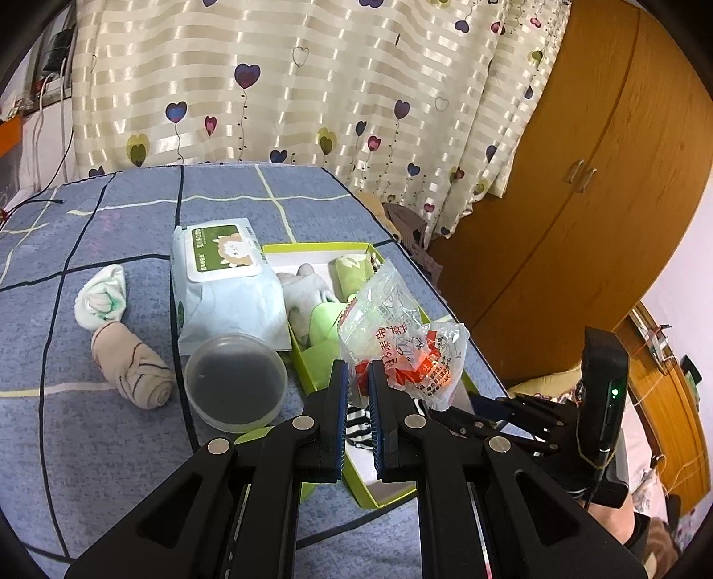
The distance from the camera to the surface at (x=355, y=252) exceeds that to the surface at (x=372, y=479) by 18.2 centimeters.
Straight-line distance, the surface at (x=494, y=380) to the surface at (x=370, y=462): 20.1 centimeters.
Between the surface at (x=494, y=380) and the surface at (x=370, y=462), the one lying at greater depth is the surface at (x=494, y=380).
